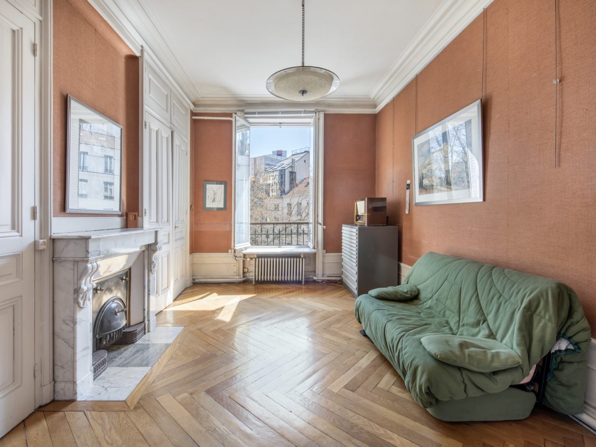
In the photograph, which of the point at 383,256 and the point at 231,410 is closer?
the point at 231,410

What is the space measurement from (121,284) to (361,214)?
3191 millimetres

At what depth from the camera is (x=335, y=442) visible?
1.52 metres

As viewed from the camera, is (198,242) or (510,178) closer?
(510,178)

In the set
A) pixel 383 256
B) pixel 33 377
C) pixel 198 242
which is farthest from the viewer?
pixel 198 242

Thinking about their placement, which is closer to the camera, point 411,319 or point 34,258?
point 34,258

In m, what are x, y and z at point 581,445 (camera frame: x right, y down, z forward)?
(1.48, 1.16, 1.52)

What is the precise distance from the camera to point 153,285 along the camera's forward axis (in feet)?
9.51

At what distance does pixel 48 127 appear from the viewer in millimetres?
1783

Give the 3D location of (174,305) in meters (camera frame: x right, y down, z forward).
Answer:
(-1.67, 1.11, 3.74)

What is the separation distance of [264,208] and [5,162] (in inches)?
171

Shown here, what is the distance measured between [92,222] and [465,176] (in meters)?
3.32

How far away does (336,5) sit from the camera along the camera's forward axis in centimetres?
269

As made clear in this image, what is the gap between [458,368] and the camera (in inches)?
64.6

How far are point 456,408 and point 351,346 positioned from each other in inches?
41.5

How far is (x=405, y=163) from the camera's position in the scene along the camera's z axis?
388 centimetres

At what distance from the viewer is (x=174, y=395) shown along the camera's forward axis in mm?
1883

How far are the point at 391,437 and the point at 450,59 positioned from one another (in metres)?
3.32

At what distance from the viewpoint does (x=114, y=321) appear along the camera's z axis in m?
2.36

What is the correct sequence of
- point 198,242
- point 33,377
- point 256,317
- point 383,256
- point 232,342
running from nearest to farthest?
1. point 33,377
2. point 232,342
3. point 256,317
4. point 383,256
5. point 198,242

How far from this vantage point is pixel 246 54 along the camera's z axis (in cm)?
352

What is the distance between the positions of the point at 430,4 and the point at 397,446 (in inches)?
139

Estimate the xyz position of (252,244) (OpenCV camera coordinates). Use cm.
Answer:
(-94, 42, 571)
